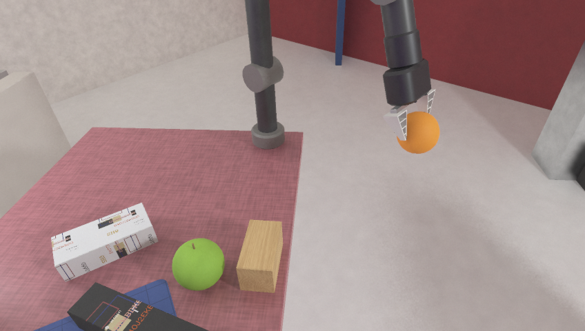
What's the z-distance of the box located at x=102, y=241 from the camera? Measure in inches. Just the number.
21
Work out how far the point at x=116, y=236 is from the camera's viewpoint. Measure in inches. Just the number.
21
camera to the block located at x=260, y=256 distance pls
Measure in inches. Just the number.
19
